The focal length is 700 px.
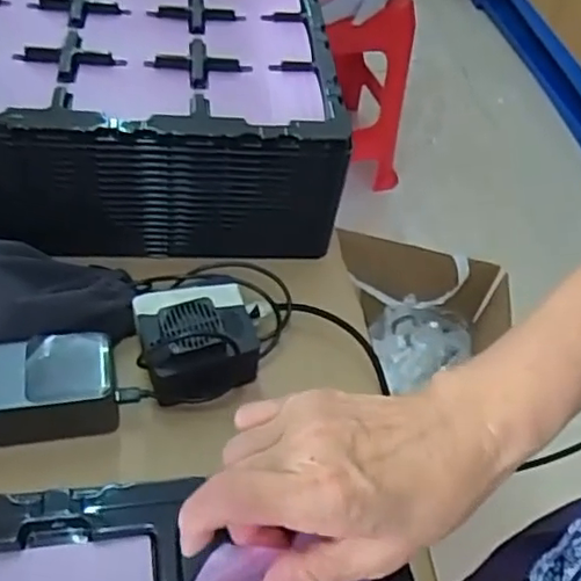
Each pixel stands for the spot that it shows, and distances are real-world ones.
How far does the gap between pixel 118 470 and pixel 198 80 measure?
0.304 m

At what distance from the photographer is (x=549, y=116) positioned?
2.075 meters

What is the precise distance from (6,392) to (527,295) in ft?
5.673

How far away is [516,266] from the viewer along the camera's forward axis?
1.985 metres

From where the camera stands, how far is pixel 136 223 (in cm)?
56.1

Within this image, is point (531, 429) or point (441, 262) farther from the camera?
point (441, 262)

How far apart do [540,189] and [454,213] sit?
0.759ft

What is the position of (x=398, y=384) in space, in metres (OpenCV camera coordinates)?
(0.147, 0.129, 0.974)

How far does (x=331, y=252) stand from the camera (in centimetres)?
61.2

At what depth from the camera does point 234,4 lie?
63.4cm

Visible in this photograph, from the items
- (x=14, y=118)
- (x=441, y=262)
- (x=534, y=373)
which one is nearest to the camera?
(x=534, y=373)

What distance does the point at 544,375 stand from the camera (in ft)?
1.106

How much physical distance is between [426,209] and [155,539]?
66.02 inches

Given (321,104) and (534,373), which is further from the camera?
(321,104)

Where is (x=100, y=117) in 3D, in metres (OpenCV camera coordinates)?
(-0.139, -0.127, 0.498)

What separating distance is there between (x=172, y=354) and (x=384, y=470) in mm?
205

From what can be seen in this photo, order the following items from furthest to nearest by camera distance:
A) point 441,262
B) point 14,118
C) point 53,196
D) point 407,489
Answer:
point 441,262 > point 53,196 > point 14,118 > point 407,489

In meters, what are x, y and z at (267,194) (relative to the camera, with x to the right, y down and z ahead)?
(-0.019, -0.077, 0.552)

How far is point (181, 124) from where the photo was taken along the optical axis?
503 mm

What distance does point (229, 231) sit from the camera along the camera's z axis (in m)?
0.578

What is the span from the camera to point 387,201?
6.150 feet

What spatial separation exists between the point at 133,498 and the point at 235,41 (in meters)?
0.403

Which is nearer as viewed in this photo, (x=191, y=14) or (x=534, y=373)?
(x=534, y=373)
